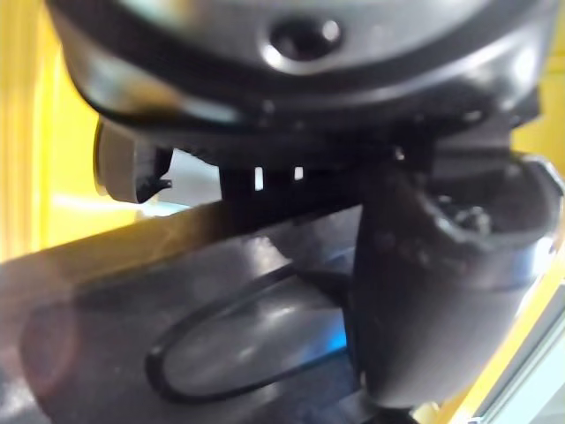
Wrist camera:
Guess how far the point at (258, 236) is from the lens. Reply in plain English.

67 millimetres.

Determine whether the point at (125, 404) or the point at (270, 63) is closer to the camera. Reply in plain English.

The point at (270, 63) is nearer the lens.

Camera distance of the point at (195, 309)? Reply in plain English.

Its depth is about 68 millimetres.

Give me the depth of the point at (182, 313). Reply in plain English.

67 millimetres, roughly.

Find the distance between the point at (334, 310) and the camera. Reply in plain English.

Looks like 80 millimetres.

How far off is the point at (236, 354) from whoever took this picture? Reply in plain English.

Estimated at 75 millimetres.

